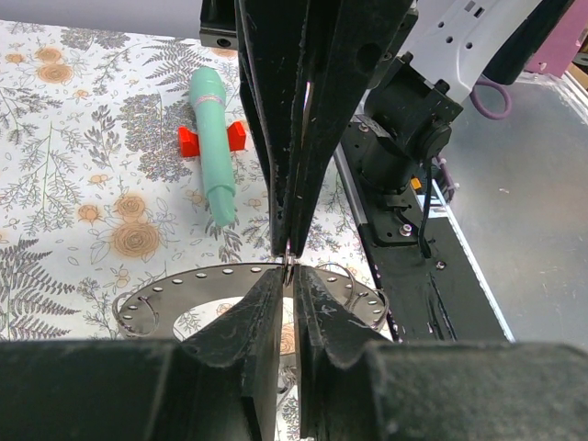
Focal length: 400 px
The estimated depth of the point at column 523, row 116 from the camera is 0.678 metres.
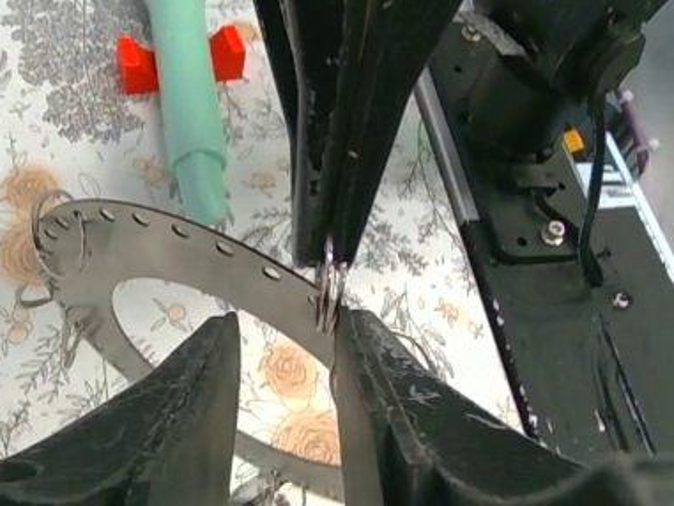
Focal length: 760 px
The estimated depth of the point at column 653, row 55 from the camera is 0.588 metres.
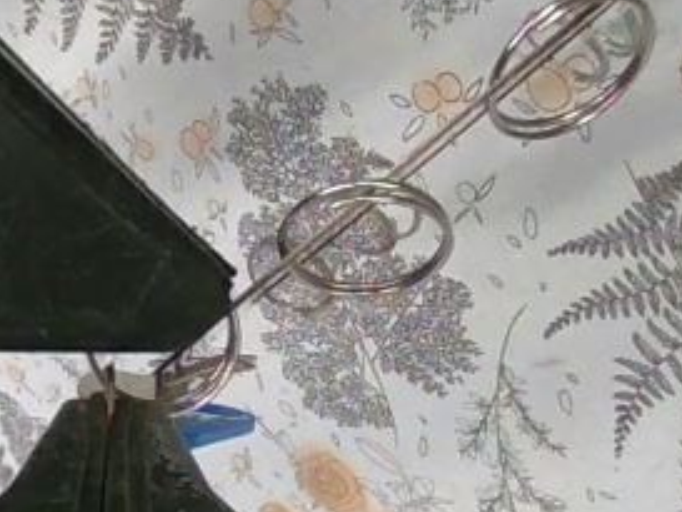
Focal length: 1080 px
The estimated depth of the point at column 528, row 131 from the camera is 0.309 metres.
